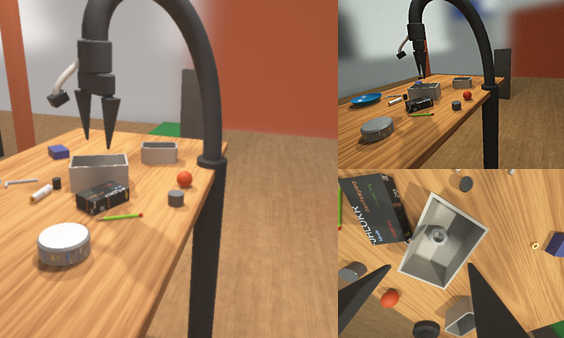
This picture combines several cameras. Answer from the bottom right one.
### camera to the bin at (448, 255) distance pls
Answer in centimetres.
23.1 cm

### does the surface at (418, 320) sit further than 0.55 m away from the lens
no

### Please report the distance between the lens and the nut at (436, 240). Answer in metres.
0.203 m

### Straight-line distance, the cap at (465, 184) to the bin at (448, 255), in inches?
5.5 in

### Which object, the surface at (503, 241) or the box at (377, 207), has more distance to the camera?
the surface at (503, 241)

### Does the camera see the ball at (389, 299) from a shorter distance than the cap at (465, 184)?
no

